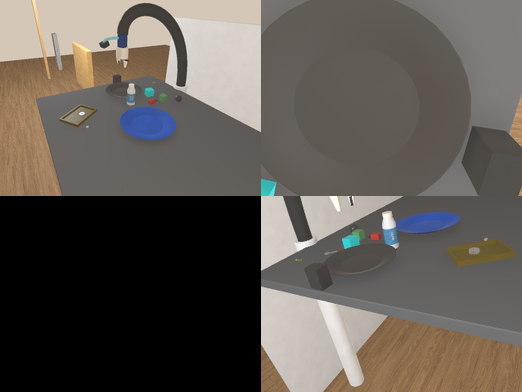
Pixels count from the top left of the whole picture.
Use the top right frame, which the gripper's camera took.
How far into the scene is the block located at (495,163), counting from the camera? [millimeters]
Somewhere near 260 millimeters.
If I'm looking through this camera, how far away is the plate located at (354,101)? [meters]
0.293 meters.
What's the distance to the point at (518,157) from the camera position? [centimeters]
Roughly 25.8 centimeters from the viewpoint.
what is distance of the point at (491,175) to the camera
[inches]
10.4 inches or so.
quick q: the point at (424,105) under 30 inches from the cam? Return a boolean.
true
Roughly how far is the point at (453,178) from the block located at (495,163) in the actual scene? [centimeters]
~8.2 centimeters
